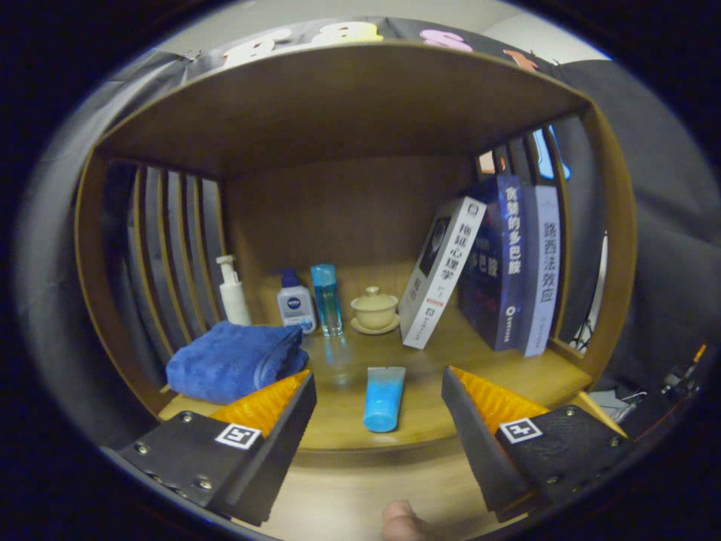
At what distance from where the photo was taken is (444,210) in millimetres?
380

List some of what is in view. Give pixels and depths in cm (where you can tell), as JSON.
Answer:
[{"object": "clear blue bottle", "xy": [327, 299]}, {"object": "small white bottle", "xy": [296, 304], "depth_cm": 41.7}, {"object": "lidded cup", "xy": [374, 308], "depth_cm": 38.1}, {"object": "bench", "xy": [434, 409], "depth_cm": 20.3}, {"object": "folded blue towel", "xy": [231, 361], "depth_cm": 23.3}, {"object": "white pump bottle", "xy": [233, 291], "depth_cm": 38.2}]

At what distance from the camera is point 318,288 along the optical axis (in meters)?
0.39

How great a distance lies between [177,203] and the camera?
0.29 metres

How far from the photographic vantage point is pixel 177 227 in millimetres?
297

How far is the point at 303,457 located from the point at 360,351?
0.21m

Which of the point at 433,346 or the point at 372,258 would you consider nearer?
the point at 433,346

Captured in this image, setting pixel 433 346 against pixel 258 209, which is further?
pixel 258 209

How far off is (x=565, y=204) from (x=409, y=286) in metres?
0.31

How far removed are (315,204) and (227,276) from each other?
223 millimetres

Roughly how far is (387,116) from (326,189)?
22.3cm

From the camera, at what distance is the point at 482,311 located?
0.34 metres

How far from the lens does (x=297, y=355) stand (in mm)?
307

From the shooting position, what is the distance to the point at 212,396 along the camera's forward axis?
0.659 feet

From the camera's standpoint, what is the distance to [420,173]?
44.4 centimetres

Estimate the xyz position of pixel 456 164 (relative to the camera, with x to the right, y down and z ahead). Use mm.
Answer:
(193, -254, 439)

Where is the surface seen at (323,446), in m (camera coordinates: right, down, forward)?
(-0.038, 0.182, 0.166)

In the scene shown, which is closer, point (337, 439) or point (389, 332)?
point (337, 439)
